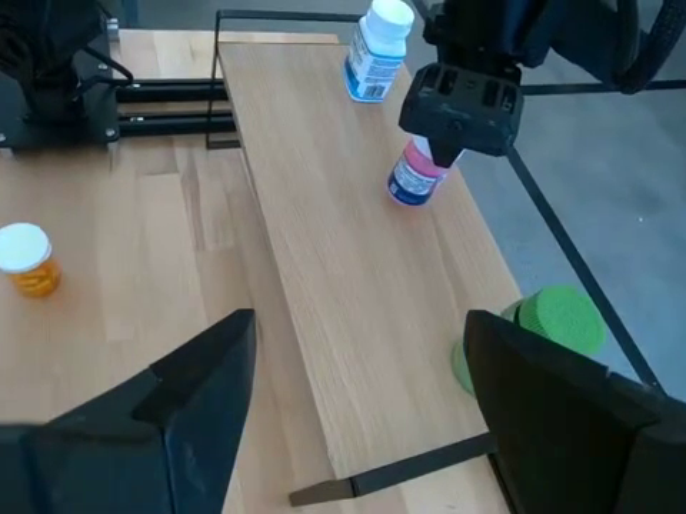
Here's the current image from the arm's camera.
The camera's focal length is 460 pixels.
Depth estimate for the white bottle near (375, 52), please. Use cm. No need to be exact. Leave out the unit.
41
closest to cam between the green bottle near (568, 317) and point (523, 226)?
green bottle near (568, 317)
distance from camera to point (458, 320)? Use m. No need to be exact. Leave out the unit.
0.35
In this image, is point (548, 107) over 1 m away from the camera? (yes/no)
yes
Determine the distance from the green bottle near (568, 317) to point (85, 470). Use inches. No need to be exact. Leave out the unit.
11
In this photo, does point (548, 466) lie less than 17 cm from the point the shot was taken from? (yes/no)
yes
